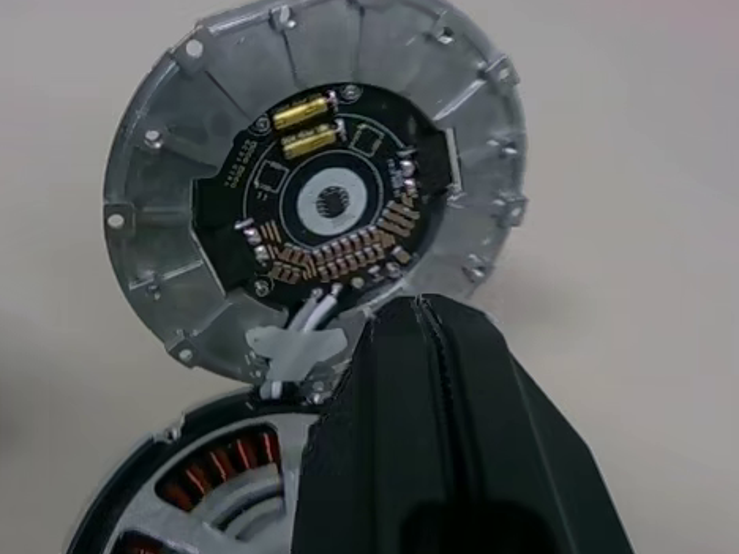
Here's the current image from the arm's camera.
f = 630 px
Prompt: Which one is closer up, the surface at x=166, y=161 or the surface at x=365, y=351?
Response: the surface at x=365, y=351

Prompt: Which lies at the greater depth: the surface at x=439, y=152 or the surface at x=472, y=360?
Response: It's the surface at x=439, y=152.

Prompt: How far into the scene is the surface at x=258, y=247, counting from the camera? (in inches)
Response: The surface at x=258, y=247 sits about 5.2 inches away.

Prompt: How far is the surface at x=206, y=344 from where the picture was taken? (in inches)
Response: Maybe 5.1 inches.

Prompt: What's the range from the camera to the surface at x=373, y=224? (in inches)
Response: It's about 5.3 inches away.

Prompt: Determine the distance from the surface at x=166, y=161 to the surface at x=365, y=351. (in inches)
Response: Around 2.6 inches, point to point.

